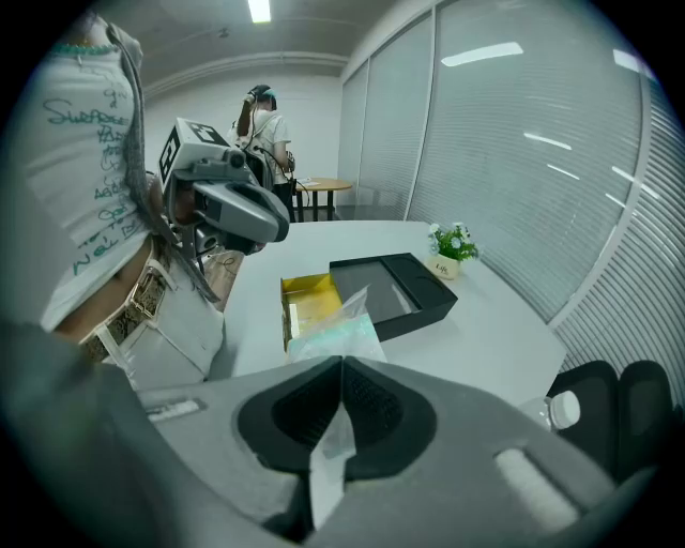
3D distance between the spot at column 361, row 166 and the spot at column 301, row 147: 1.4 m
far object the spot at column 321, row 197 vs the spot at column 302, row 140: the spot at column 321, row 197
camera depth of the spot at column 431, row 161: 0.8 m
